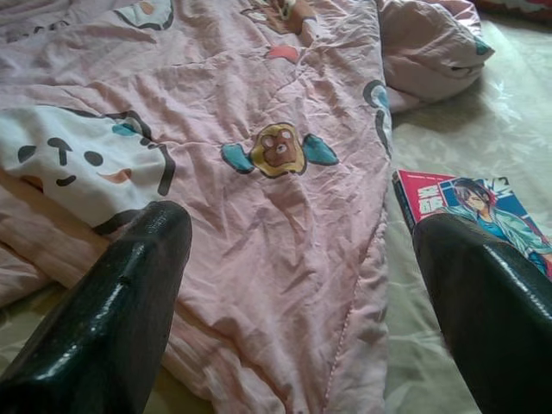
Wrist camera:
Along the viewing direction, how far away is the surface at [212, 350]? (Unit: mm)
250mm

Looking at this photo, is the surface at [254, 67] or the surface at [229, 21] farther from where the picture was taken?
the surface at [229, 21]

Roughly how far is the surface at [254, 67] from the surface at [166, 90] in the actual scene? (Unit: mm)
124mm

